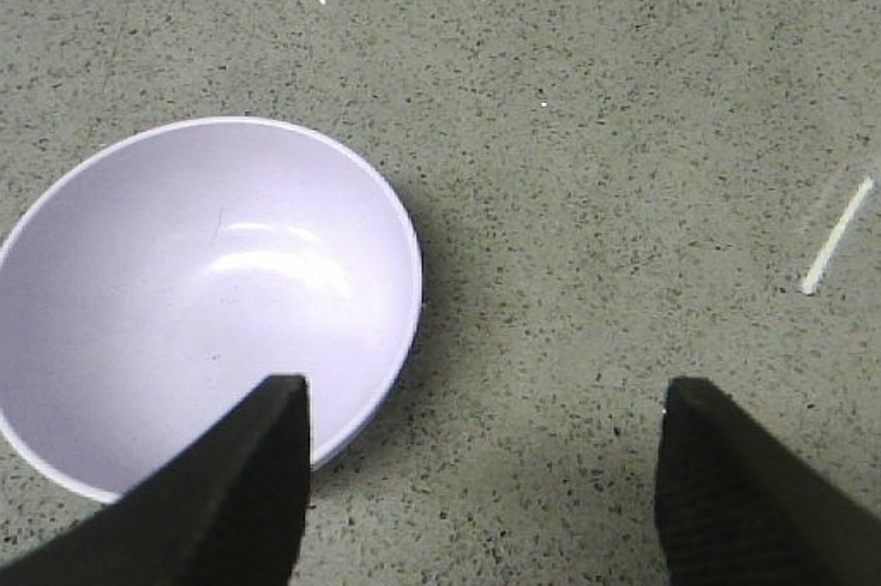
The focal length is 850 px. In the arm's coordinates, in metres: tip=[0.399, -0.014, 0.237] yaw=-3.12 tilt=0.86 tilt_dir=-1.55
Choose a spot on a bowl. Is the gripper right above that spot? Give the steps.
Bowl: pixel (215, 254)
Going straight down, the gripper lands at: (475, 580)
Error right in the image ≈ -0.100 m
Error up in the image ≈ 0.111 m
Image right, in the arm's axes = (cos(yaw), sin(yaw)) = (cos(-3.12), sin(-3.12)) = (-1.000, -0.022)
Image up, in the arm's axes = (-sin(yaw), cos(yaw)) = (0.022, -1.000)
Move = error right * image right + error up * image up = -0.100 * (-1.000, -0.022) + 0.111 * (0.022, -1.000) = (0.102, -0.109) m
Goal = tip + move = (0.399, -0.014) + (0.102, -0.109) = (0.501, -0.123) m
Distance to move = sqrt(0.102^2 + (-0.109)^2) = 0.149 m
Lined up (within 0.02 m)? 0.149 >= 0.02, so no
